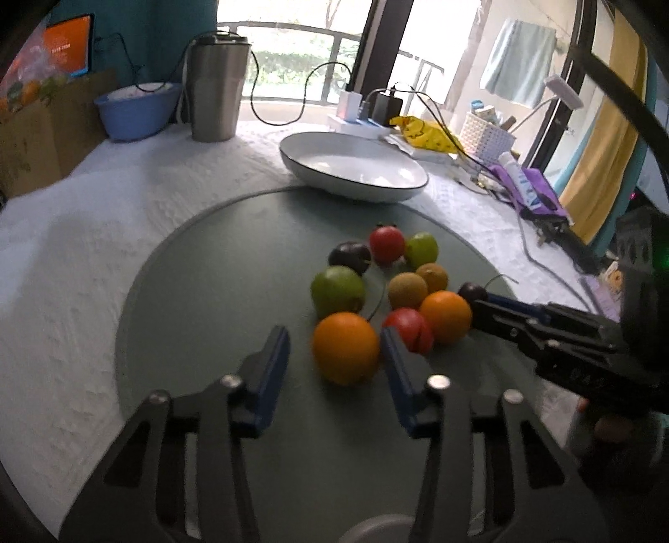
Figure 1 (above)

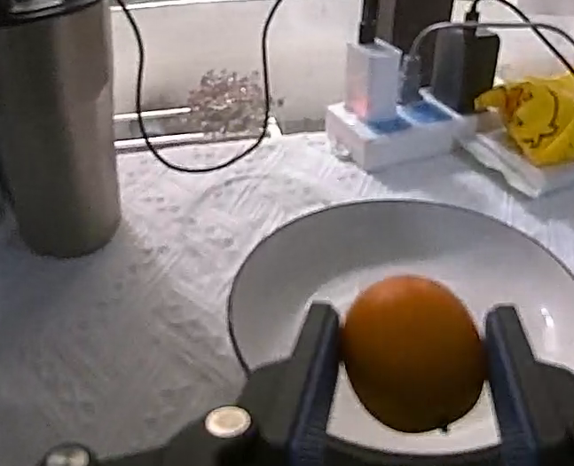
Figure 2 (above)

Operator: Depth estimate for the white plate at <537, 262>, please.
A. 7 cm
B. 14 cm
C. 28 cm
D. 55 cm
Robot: C. 28 cm
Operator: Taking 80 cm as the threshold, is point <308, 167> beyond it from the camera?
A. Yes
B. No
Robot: B. No
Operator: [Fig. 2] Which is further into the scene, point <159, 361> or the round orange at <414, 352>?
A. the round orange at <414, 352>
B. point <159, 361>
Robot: B. point <159, 361>
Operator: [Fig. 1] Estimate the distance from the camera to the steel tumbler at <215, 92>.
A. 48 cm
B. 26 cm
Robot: B. 26 cm
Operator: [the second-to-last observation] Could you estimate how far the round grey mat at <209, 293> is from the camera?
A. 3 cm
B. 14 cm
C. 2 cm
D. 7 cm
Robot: B. 14 cm
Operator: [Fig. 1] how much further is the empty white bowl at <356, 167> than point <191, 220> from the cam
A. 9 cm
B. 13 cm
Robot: B. 13 cm
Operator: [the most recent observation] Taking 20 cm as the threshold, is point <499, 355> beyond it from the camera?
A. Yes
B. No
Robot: B. No
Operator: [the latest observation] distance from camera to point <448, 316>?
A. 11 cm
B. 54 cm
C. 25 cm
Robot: A. 11 cm
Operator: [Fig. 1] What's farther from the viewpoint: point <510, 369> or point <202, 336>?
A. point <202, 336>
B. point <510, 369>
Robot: B. point <510, 369>
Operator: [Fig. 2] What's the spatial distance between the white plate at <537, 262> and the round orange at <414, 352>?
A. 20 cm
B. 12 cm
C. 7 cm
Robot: A. 20 cm
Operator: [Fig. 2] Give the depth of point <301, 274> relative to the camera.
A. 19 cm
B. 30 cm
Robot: B. 30 cm
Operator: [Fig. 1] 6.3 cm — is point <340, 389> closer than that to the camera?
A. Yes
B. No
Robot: B. No
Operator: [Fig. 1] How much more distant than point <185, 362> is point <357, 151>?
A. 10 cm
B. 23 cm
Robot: B. 23 cm
